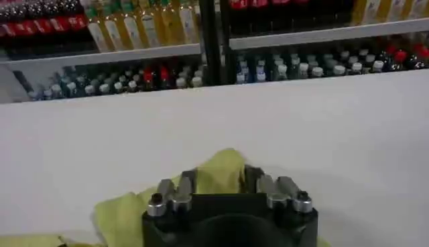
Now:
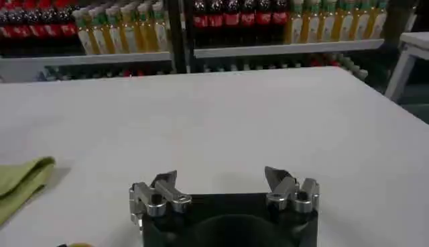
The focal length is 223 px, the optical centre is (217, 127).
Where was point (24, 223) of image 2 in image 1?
out of view
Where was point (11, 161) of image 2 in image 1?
out of view
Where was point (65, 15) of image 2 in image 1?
[72, 4]
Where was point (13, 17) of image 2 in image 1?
[15, 11]
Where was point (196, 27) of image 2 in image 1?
[233, 8]
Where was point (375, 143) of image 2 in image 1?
out of view
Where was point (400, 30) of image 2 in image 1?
out of view
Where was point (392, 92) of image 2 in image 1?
out of view
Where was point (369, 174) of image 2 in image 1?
out of view
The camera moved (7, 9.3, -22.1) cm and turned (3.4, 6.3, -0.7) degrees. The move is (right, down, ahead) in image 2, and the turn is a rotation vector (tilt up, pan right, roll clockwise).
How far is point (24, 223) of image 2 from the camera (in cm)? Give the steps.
In image 1: out of view, so can't triangulate
Depth by eye ≈ 24.8 cm
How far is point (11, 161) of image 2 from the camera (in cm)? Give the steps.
In image 1: out of view, so can't triangulate
Depth by eye ≈ 33.8 cm
